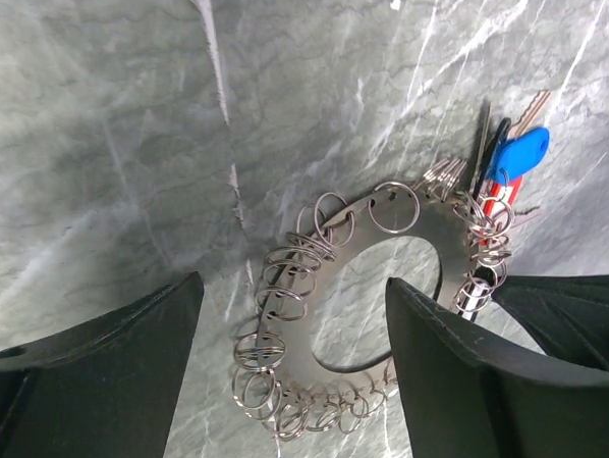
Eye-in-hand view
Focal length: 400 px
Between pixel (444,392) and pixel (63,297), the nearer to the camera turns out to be pixel (444,392).
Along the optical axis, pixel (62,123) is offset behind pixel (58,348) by 33 mm.
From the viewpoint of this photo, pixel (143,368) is 100 mm away.
